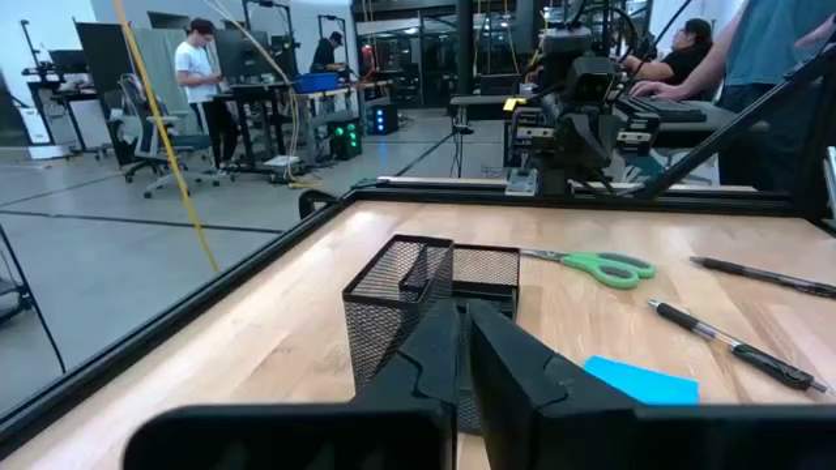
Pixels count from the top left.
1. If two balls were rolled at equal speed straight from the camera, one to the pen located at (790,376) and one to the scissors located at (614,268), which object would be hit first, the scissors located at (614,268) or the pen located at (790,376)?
the pen
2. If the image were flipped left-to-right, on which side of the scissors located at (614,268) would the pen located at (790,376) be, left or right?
left
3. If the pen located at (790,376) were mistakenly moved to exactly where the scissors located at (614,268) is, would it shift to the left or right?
left
